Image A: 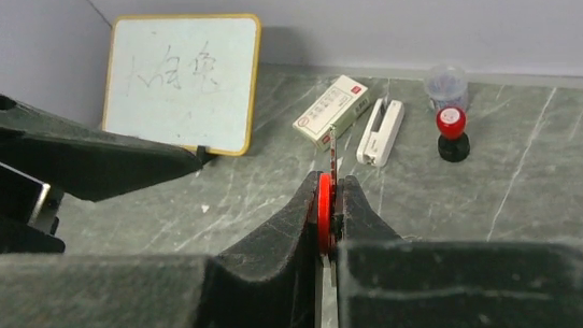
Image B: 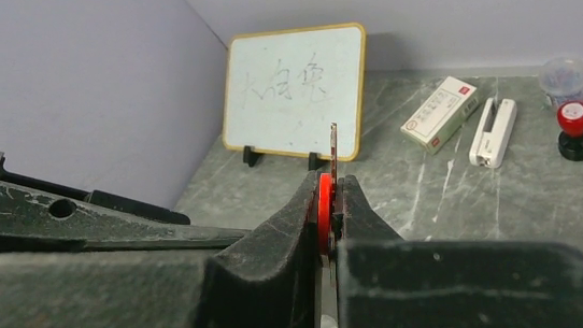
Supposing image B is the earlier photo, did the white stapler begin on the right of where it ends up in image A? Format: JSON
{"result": "yes"}
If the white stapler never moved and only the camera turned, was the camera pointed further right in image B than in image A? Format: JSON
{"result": "no"}
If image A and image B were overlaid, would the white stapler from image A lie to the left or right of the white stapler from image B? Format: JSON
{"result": "left"}
